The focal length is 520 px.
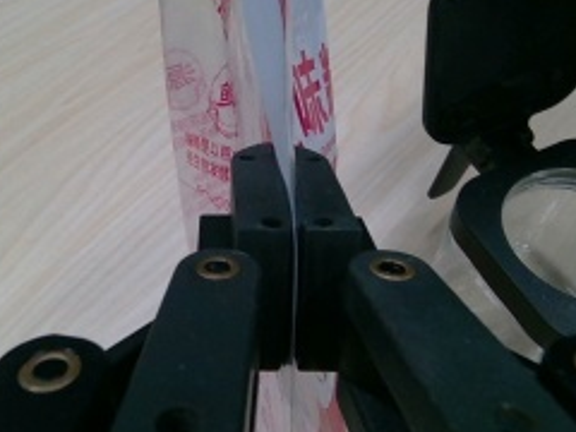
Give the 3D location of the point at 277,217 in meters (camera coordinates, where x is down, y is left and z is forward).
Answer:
(0.000, 0.002, 0.085)

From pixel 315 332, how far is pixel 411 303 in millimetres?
20

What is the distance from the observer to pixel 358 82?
0.36m

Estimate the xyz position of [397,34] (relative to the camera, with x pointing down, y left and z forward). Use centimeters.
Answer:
(-13.3, -7.9, 38.3)

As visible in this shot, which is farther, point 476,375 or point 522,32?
point 522,32

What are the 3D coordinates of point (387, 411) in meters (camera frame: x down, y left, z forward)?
(0.026, -0.013, 0.072)

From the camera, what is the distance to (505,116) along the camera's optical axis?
213 mm

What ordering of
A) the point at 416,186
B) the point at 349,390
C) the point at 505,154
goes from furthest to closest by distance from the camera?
the point at 416,186 > the point at 505,154 > the point at 349,390

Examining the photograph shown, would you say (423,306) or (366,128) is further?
(366,128)

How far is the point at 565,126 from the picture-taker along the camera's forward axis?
330 millimetres

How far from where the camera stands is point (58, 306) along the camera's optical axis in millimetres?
271

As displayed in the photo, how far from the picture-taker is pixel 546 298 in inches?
7.15

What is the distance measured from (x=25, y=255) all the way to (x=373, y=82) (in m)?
0.25

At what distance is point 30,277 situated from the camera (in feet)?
0.92

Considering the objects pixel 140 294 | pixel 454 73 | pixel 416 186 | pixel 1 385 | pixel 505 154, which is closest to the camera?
pixel 1 385

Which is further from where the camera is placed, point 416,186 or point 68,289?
point 416,186

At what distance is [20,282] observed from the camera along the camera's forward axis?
27.9 cm

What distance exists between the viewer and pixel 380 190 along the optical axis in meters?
0.31

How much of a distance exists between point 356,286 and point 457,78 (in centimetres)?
14.0

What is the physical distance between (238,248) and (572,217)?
10.48 inches

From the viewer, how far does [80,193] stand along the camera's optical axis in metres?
0.31

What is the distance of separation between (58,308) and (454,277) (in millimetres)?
208

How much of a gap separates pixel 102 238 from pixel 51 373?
247 mm
